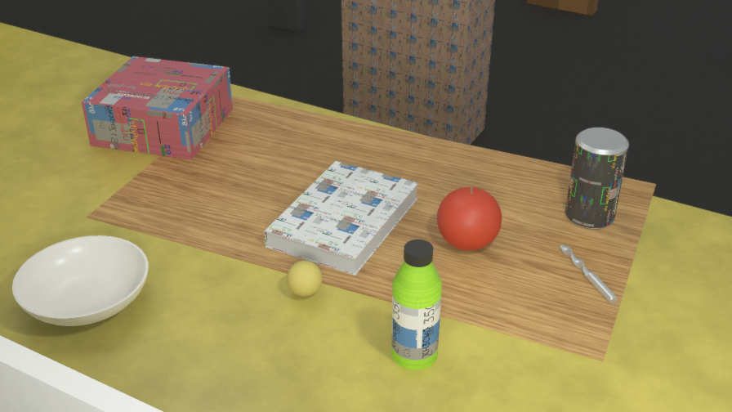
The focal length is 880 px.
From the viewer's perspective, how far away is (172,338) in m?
1.001

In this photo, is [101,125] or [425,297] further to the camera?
[101,125]

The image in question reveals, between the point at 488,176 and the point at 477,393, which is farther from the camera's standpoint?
the point at 488,176

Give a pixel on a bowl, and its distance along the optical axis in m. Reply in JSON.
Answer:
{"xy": [81, 279], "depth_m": 1.080}

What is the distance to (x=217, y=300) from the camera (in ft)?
3.460

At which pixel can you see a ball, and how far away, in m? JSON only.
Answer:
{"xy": [304, 278], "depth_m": 1.033}

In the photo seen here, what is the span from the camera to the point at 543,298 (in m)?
1.054

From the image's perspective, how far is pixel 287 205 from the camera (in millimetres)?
1219

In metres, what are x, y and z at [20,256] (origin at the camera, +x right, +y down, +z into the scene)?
(-0.442, 0.064, 1.127)

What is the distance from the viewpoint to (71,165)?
1309 millimetres

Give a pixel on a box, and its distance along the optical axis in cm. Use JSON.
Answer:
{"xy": [158, 107], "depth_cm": 129.5}

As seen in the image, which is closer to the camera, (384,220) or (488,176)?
(384,220)

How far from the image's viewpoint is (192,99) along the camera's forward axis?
1.317 meters

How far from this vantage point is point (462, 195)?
1.102 meters

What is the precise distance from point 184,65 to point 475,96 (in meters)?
1.609

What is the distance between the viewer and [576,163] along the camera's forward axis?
1.135 meters

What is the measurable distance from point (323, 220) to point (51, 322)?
355 millimetres

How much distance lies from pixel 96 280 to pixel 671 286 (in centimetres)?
70.1

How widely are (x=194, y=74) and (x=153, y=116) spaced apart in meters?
0.127

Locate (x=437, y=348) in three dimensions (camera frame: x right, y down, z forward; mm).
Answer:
(78, 156, 963)
